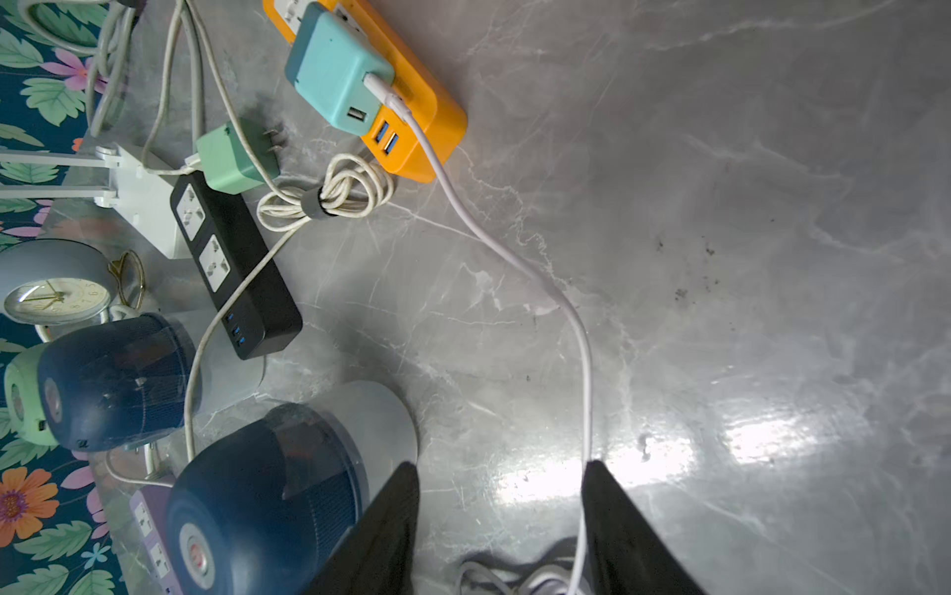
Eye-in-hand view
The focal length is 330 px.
how far in front of the tool tip is the teal adapter @ 335,78, along the approach
Measure in cm.
=> About 13.0cm along the axis.
Right or left: which way to slide the gripper toward the teal adapter @ 335,78?
=> left
How far above or below the gripper's pointing line does the teal adapter @ 335,78 sit in the in-hand camera in cm?
=> Offset is 10.2cm up.
